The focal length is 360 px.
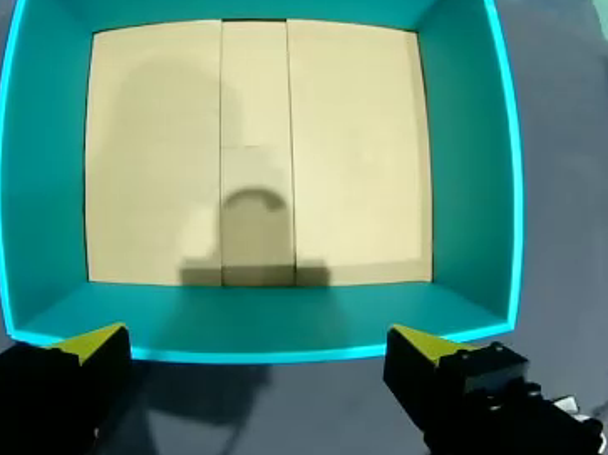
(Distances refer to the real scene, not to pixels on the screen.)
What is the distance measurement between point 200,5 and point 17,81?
184mm

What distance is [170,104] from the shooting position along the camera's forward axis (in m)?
0.311

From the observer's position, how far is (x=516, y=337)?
1.272 ft

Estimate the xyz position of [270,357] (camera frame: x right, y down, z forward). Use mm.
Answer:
(-19, 78, 203)

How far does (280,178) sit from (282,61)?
0.117 meters

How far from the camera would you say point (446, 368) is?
7.6 cm

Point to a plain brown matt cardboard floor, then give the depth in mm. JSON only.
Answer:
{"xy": [255, 148], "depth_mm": 325}

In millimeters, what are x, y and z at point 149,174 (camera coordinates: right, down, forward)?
(-147, -50, 315)

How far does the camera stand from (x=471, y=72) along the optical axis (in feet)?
0.828

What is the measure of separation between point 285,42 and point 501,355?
0.332 metres

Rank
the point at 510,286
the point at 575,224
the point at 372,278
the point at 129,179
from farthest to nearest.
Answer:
the point at 575,224 → the point at 372,278 → the point at 129,179 → the point at 510,286

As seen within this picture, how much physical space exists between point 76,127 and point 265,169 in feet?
0.640

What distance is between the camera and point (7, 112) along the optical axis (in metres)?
0.176

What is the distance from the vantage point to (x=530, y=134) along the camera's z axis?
366 mm

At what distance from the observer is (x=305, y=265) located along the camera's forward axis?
1.114 feet

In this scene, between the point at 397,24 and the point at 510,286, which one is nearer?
the point at 510,286

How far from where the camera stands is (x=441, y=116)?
1.041ft
